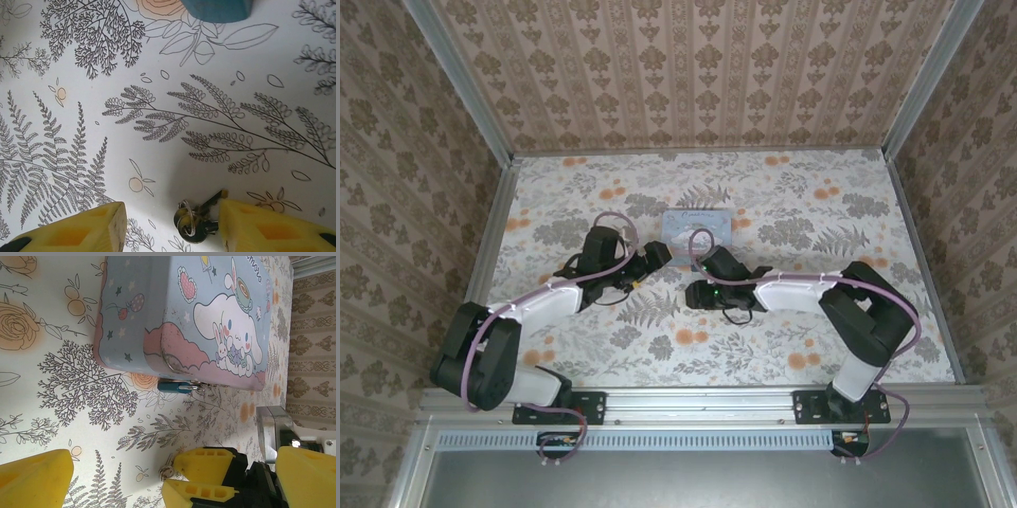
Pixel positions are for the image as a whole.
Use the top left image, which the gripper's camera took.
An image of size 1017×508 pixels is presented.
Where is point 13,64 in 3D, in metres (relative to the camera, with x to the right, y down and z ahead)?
(-0.110, -0.044, 0.158)

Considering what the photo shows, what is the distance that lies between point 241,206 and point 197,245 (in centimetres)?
3.5

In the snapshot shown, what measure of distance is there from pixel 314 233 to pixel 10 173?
193 millimetres

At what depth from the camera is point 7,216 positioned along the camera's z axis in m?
0.173

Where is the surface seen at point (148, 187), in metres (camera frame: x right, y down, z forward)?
(-0.010, 0.031, 0.112)

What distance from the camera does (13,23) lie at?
155mm

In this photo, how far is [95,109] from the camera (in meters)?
0.125

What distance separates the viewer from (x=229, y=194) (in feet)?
0.309

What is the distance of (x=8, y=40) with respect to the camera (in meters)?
0.159

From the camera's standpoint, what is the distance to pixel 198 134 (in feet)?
0.324

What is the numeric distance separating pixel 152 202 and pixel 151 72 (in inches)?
2.55

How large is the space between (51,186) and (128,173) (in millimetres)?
65

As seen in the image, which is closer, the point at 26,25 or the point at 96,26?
the point at 96,26

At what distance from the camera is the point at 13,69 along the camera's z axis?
15.8 cm

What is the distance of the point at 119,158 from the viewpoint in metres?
0.120

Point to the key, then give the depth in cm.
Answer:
(194, 217), 9.9 cm

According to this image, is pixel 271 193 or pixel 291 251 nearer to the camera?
pixel 291 251

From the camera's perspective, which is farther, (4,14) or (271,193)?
(4,14)
